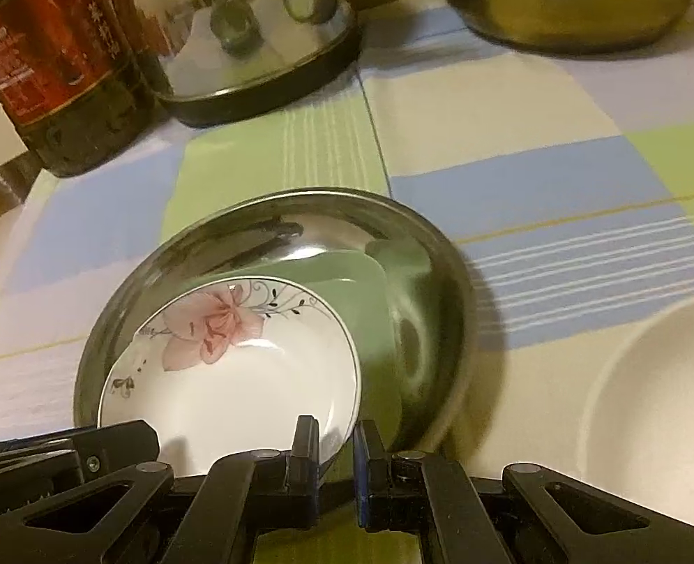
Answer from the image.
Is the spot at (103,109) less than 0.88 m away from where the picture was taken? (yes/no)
yes
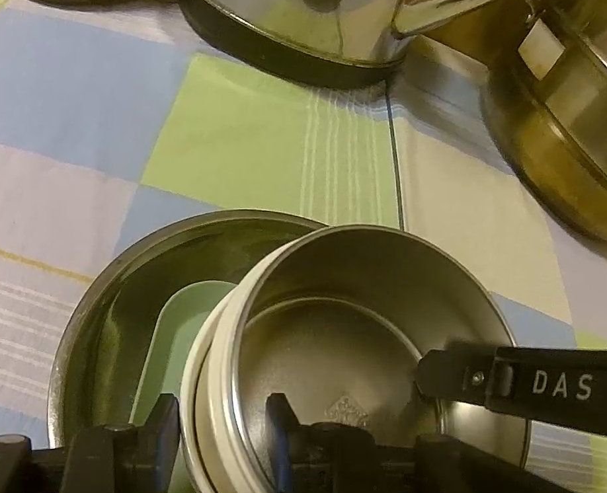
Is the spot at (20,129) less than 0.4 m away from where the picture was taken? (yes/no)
yes
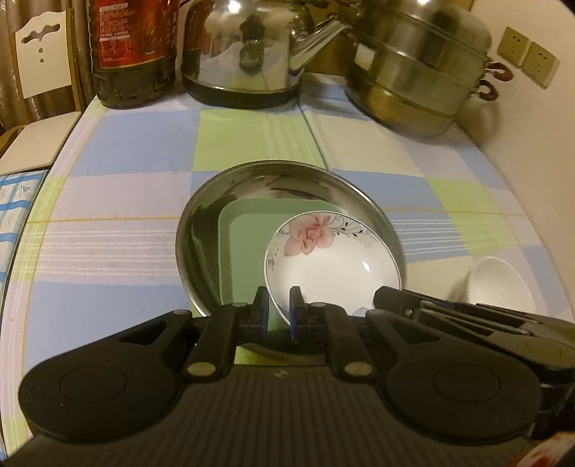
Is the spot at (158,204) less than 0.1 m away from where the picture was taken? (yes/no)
no
